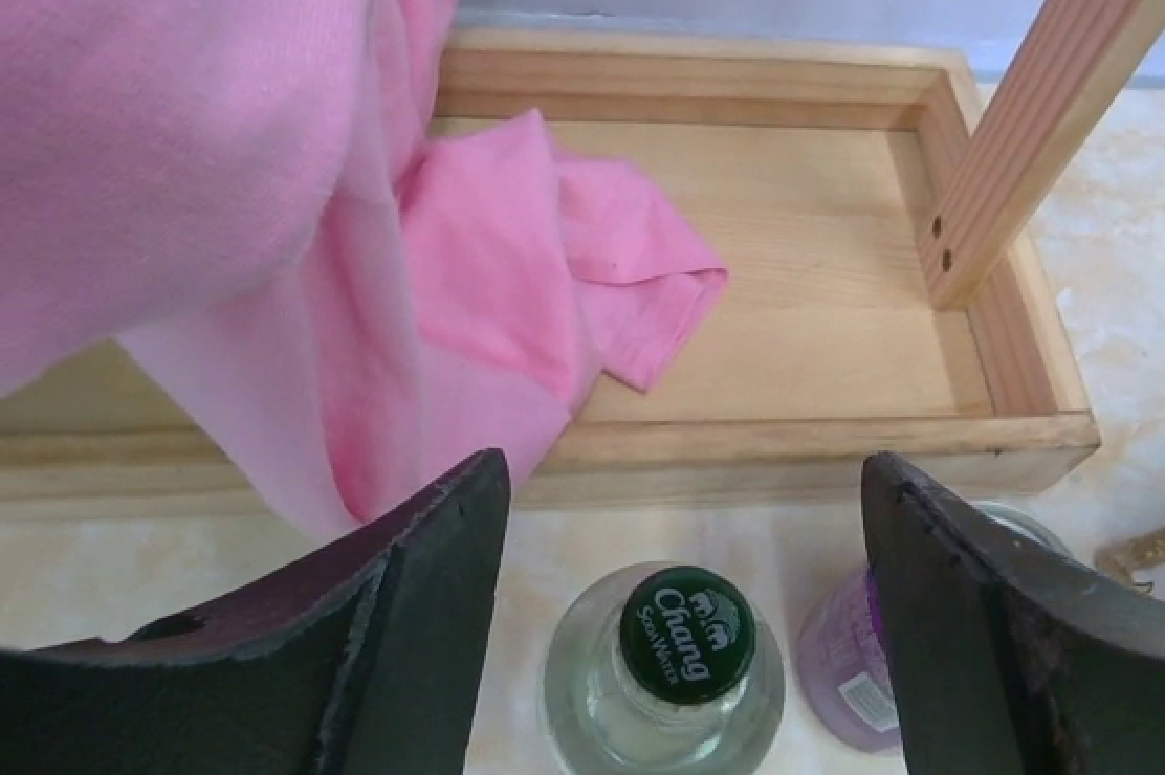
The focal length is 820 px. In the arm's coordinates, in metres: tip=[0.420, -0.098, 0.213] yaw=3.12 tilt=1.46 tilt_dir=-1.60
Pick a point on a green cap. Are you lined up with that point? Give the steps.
Green cap: at (665, 671)
Where the gripper would land if lowered straight down: (636, 699)
Gap right in the image ≈ -0.001 m
Gap up in the image ≈ -0.029 m, ignoring height (the point only appears above the landing spot because of the viewpoint)
Image right, in the arm's axes = (cos(yaw), sin(yaw)) = (cos(3.12), sin(3.12)) = (-1.000, 0.022)
Image up, in the arm's axes = (-sin(yaw), cos(yaw)) = (-0.022, -1.000)
Move = gap right * image right + gap up * image up = -0.001 * (-1.000, 0.022) + (-0.029) * (-0.022, -1.000) = (0.002, 0.029) m
New position = tip + move = (0.420, -0.098) + (0.002, 0.029) = (0.422, -0.069) m
Distance to move = sqrt(0.002^2 + 0.029^2) = 0.029 m
Lined up (within 0.02 m)? 0.029 >= 0.02, so no
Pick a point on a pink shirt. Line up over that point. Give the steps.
Pink shirt: at (250, 135)
Where the gripper would land if lowered straight down: (636, 699)
Gap right in the image ≈ -0.052 m
Gap up in the image ≈ -0.002 m
Image right, in the arm's axes = (cos(yaw), sin(yaw)) = (cos(3.12), sin(3.12)) = (-1.000, 0.022)
Image up, in the arm's axes = (-sin(yaw), cos(yaw)) = (-0.022, -1.000)
Move = gap right * image right + gap up * image up = -0.052 * (-1.000, 0.022) + (-0.002) * (-0.022, -1.000) = (0.052, 0.001) m
New position = tip + move = (0.420, -0.098) + (0.052, 0.001) = (0.472, -0.097) m
Distance to move = sqrt(0.052^2 + 0.001^2) = 0.052 m
Lined up already (within 0.02 m)? 0.052 >= 0.02, so no
